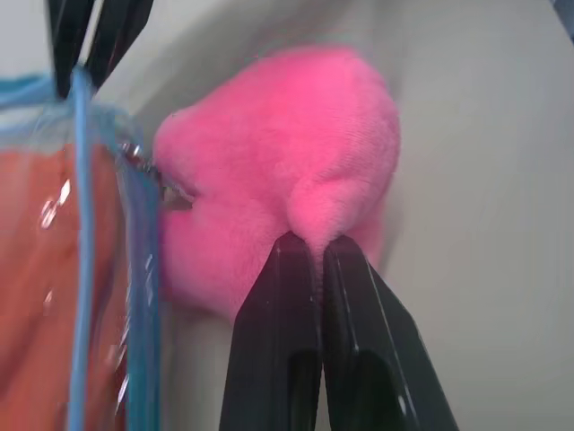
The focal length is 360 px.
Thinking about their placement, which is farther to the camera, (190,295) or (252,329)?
(190,295)

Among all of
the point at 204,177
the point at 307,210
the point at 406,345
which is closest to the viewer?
the point at 406,345

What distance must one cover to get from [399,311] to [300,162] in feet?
0.14

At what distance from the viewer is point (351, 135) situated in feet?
0.29

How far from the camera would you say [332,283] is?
7.1 centimetres

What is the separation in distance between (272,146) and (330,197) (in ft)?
0.08

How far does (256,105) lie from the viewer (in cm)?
10.6

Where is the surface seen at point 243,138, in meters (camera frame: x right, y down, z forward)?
(-0.013, -0.023, 0.106)

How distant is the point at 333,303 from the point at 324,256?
0.01 metres

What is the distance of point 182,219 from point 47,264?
4.9cm

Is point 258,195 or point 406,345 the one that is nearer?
point 406,345

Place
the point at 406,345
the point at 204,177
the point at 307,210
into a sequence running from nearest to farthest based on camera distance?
the point at 406,345 < the point at 307,210 < the point at 204,177

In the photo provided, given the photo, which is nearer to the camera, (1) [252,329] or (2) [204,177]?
(1) [252,329]

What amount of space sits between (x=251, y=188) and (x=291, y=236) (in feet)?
0.10

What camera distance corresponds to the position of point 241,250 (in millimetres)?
106

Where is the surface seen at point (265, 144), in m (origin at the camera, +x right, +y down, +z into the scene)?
(-0.006, -0.020, 0.099)

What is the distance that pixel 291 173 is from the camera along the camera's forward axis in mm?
91

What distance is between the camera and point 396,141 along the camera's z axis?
0.334 ft

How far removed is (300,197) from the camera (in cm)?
8.8

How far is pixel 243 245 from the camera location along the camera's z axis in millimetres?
106

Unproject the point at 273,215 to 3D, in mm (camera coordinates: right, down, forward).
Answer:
(-4, 0, 105)

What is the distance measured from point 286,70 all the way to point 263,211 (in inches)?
1.71

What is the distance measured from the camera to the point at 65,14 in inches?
4.70
